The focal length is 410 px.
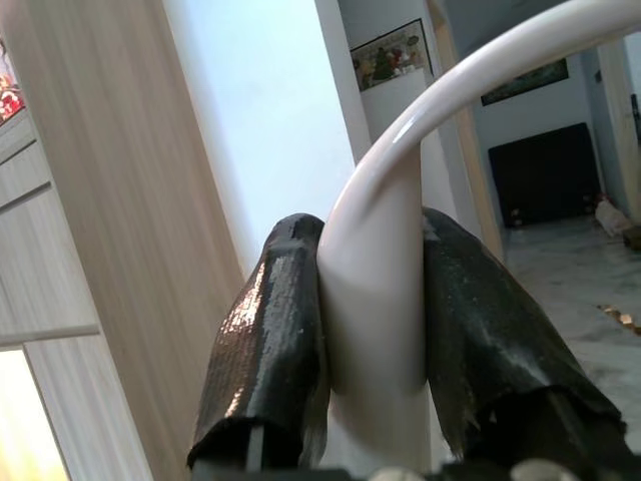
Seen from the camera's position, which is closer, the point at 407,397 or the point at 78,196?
the point at 407,397

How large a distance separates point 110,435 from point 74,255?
1.383 ft

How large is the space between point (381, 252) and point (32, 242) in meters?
1.066

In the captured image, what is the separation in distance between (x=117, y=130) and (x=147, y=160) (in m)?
0.094

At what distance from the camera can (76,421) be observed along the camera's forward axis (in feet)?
3.186

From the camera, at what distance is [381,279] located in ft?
0.223

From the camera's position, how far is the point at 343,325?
71mm

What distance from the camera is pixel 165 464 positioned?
2.920 ft

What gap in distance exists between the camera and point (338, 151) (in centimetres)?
97.3

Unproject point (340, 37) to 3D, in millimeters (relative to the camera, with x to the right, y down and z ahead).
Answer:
(50, -501, 1033)

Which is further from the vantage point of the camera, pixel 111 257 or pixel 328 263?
pixel 111 257

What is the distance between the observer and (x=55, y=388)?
98.1 centimetres

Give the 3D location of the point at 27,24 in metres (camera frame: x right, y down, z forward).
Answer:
(-0.611, -0.435, 0.847)

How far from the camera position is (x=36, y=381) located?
40.28 inches

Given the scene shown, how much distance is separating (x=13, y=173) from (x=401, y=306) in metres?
1.087

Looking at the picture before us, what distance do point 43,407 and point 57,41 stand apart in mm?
893

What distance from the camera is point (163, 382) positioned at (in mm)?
921

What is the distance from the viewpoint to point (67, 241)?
83.4 centimetres

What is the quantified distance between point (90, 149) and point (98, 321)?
1.238ft

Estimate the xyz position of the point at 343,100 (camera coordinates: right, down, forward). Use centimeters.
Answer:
(5.4, -31.9, 97.2)

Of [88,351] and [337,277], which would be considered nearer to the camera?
[337,277]
